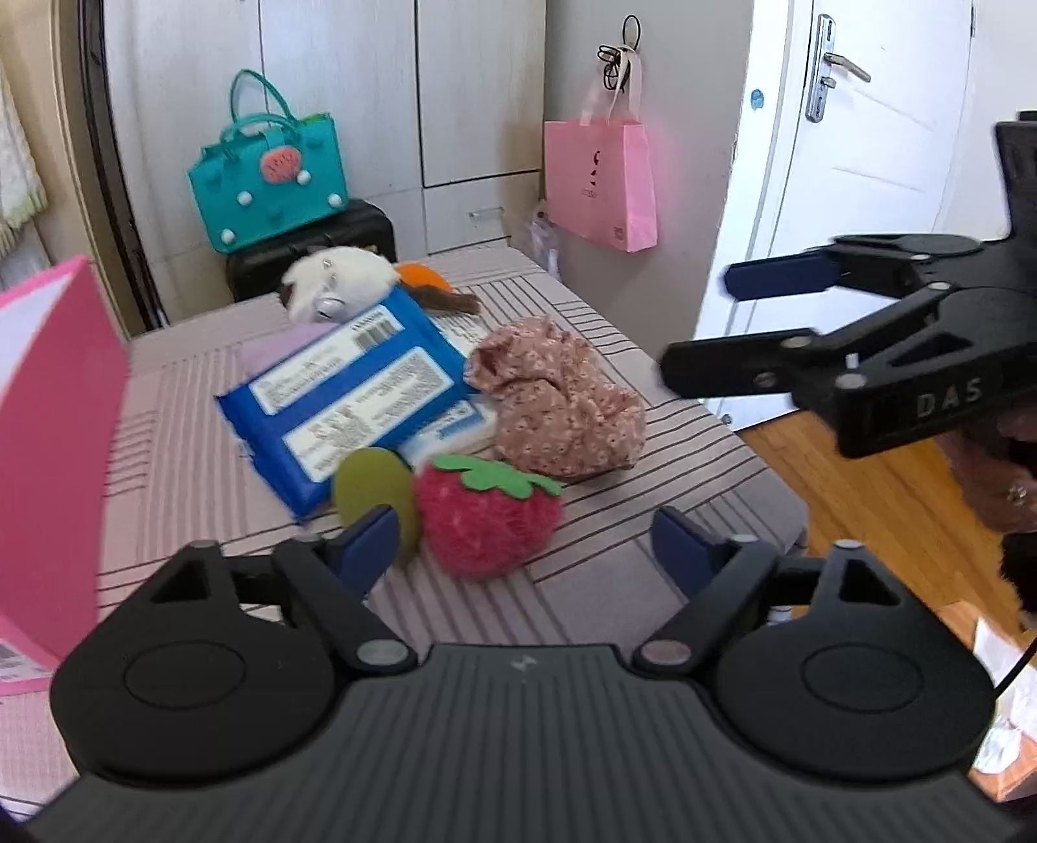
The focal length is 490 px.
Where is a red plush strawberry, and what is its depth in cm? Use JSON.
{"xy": [487, 519], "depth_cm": 19.8}
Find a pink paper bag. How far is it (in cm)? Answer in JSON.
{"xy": [600, 185], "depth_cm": 92.3}
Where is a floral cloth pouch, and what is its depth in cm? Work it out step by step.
Pixel: (558, 403)
Edges: (487, 336), (611, 468)
Size in pixels = √((611 − 487)² + (468 − 336)²) = 181 px
True size ≈ 9.1 cm
Depth = focal length × true size / size in pixels = 490 × 9.1 / 181 = 24.6 cm
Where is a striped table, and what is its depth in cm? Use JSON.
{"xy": [584, 584], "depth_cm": 21.0}
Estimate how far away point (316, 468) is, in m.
0.223
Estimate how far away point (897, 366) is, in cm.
8.9
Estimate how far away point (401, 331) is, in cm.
26.9
